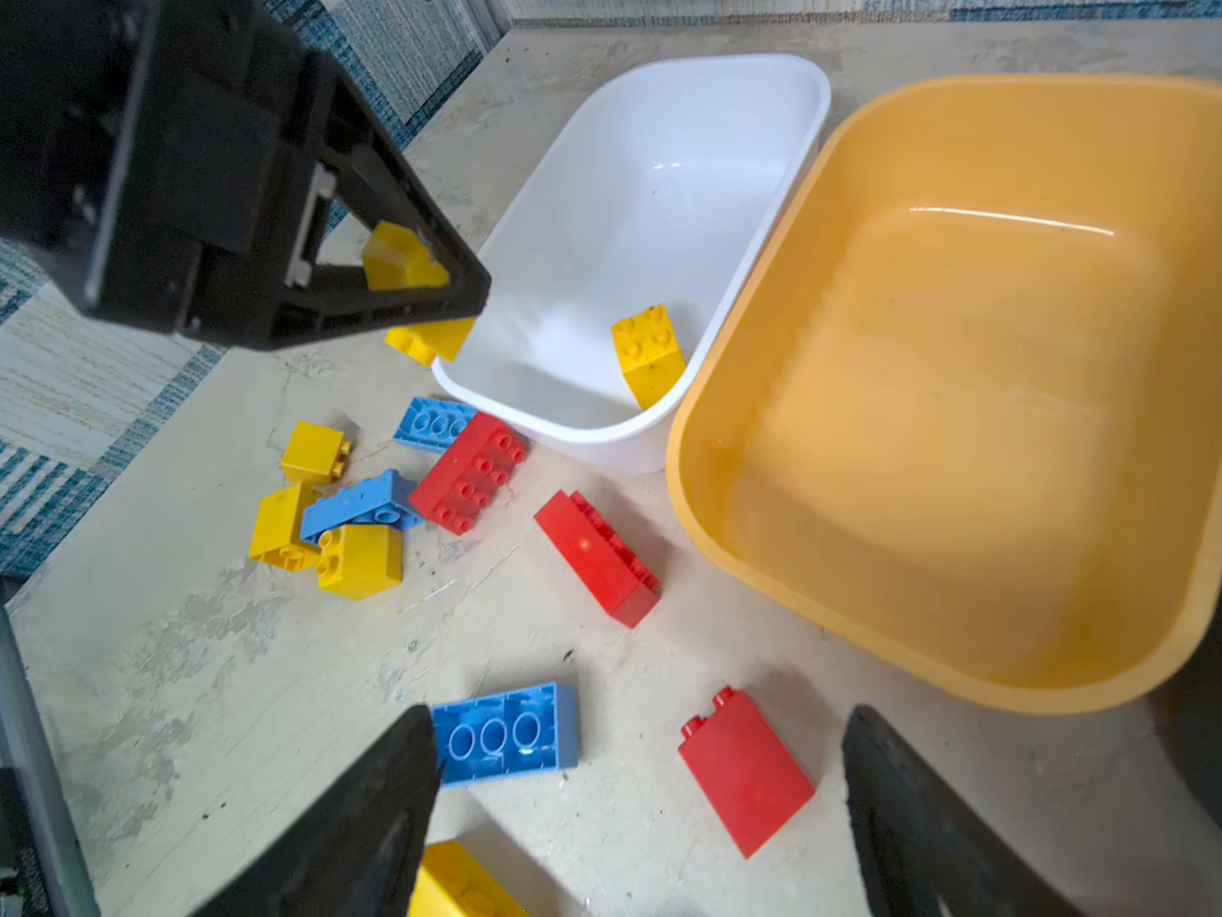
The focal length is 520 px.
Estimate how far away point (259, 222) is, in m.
0.111
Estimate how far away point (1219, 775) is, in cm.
15.4
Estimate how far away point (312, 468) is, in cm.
34.5
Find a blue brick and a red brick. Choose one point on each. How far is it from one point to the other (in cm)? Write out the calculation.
Blue brick: pixel (505, 733), depth: about 23.4 cm
Red brick: pixel (745, 769), depth: about 18.5 cm
Gap across the image: about 10.0 cm
Depth gap = 23.4 - 18.5 = 4.9 cm
Distance = sqrt(gap across the image^2 + depth gap^2) = sqrt(10.0^2 + 4.9^2) = 11.1 cm
